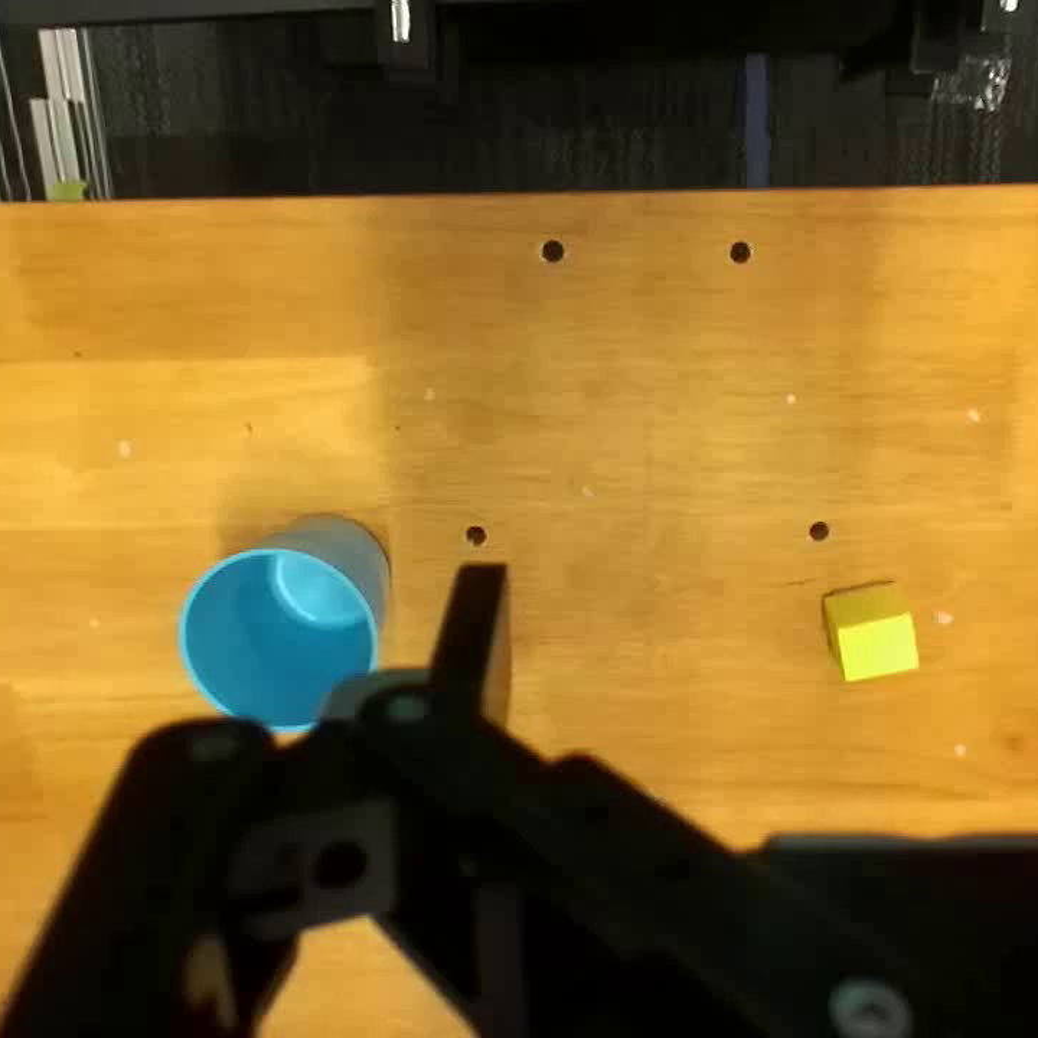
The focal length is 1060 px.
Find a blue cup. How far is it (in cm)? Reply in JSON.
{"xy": [284, 607], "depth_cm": 50.6}
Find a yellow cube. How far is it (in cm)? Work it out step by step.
Position in the image: (868, 610)
Edge pixels: (862, 586), (878, 674)
Size in pixels = √((878 − 862)² + (674 − 586)²) = 89 px
Actual size ≈ 4.1 cm
Depth = focal length × actual size ÷ size in pixels = 1060 × 4.1 ÷ 89 = 48.8 cm
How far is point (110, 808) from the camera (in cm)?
9.7
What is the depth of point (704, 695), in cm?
51.5
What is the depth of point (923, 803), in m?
0.53
